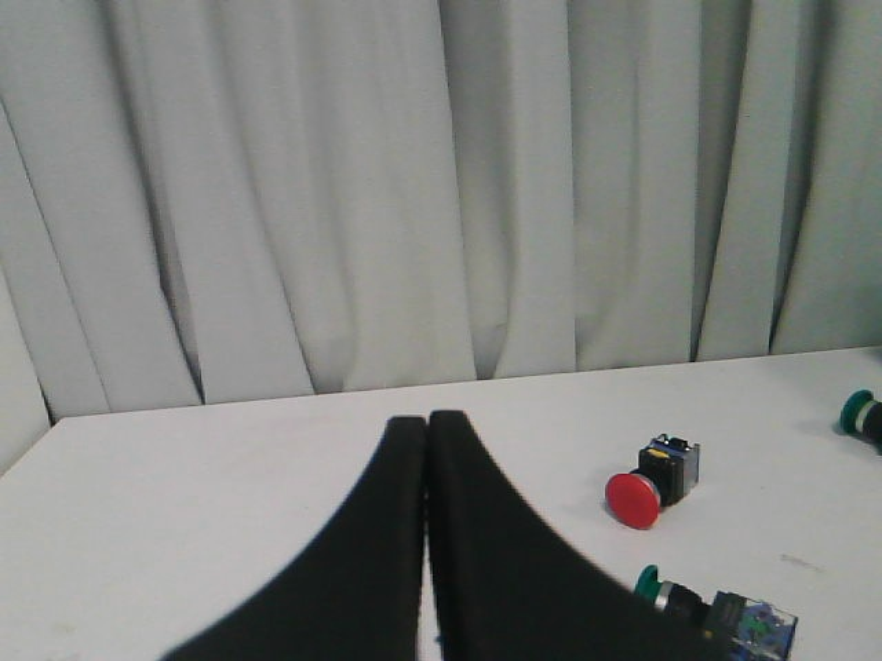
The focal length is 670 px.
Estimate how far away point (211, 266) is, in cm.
62.3
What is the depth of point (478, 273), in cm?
65.9
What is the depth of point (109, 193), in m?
0.60
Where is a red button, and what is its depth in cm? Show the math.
Location: (631, 496)
Endpoints: (632, 474), (632, 526)
Size in pixels = 526 - 474 = 52 px
Actual size ≈ 3.7 cm
Distance from the camera = focal length · actual size / size in pixels = 670 · 3.7 / 52 = 47.7 cm
